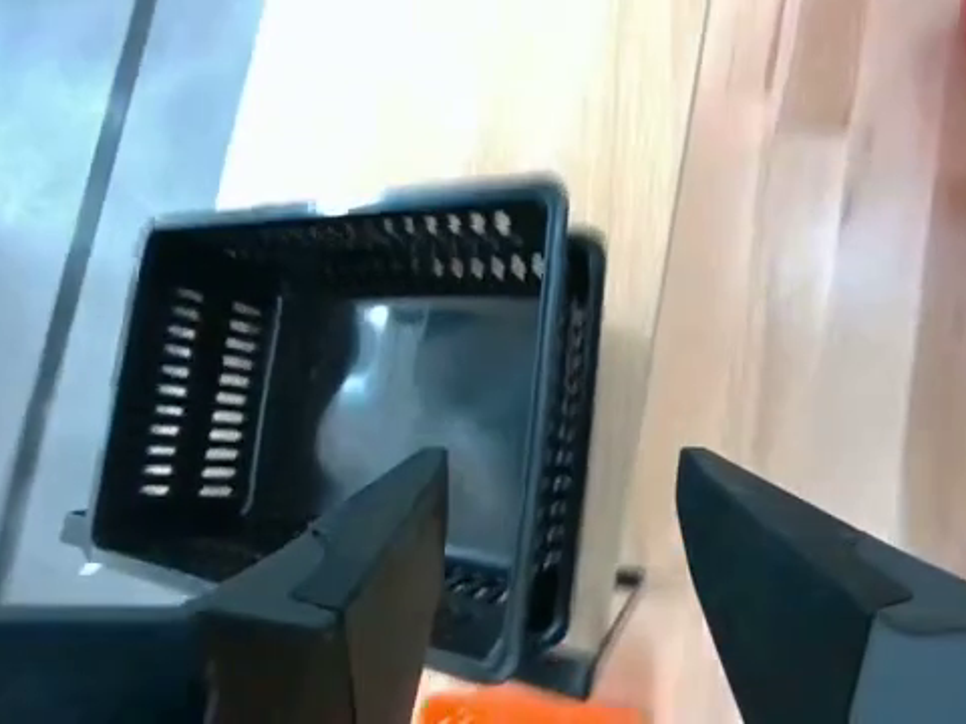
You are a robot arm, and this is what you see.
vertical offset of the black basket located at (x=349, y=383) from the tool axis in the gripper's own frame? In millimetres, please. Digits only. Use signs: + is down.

43

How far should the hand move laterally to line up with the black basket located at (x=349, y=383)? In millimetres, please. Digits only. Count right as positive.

-79

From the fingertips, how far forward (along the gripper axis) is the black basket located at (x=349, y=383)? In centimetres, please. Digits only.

15.6

